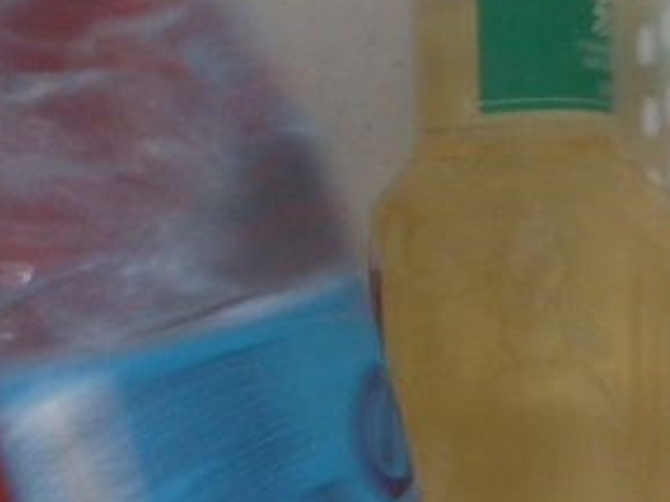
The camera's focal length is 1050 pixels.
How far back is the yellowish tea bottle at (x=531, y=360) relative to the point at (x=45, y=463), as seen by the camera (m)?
0.028 m
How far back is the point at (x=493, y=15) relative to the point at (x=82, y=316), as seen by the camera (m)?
0.031 m
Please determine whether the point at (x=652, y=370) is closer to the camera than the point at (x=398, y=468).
No
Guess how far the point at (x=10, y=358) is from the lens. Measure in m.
0.185 m
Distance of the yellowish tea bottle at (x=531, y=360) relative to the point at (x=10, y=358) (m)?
0.096 m
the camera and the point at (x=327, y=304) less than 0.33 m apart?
Yes
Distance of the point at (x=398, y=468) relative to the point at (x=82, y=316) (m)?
0.060 m
